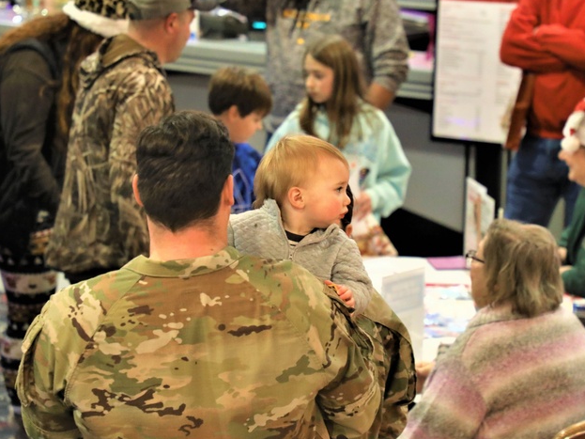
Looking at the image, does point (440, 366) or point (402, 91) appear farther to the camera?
point (402, 91)

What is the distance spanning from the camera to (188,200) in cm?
355

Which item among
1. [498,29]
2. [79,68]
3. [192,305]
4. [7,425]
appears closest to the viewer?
[192,305]

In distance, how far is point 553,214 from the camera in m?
10.3

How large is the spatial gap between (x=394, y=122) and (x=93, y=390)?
7524 mm

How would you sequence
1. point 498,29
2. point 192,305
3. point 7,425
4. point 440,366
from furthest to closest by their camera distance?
point 498,29 → point 7,425 → point 440,366 → point 192,305

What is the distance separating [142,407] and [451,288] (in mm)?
3994

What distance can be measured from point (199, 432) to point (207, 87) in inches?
315

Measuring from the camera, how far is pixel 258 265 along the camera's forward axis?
363cm

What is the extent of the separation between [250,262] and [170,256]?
0.14 meters

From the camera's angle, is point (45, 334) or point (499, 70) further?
point (499, 70)

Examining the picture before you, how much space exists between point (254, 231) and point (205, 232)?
67cm

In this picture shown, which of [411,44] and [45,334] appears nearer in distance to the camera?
[45,334]

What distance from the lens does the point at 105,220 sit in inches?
255

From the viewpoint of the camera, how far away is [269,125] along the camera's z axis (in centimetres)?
939

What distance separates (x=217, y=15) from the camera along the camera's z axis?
37.5 feet

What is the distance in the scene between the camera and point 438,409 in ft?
17.7

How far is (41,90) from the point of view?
23.7ft

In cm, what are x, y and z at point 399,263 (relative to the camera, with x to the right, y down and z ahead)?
(34, 14, 747)

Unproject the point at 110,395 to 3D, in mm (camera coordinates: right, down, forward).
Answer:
(-268, 258, 3512)

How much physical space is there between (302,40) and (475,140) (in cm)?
134

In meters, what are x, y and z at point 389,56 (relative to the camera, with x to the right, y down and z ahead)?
(0.38, -0.63, 9.25)

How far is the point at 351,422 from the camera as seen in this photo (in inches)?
150
